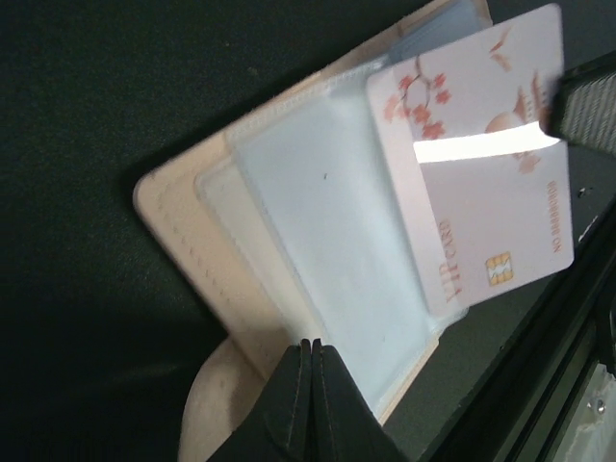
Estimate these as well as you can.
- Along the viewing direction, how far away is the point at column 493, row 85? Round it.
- 10 centimetres.
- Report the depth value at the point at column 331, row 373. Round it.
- 7 centimetres.
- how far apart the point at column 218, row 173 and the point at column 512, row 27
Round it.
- 9 centimetres.
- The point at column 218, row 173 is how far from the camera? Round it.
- 8 centimetres.
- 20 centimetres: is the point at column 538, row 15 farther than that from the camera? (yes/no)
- No.
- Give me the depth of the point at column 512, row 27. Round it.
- 10 centimetres.
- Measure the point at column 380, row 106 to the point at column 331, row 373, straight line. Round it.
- 7 centimetres.
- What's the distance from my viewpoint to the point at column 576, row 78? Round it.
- 10 centimetres.
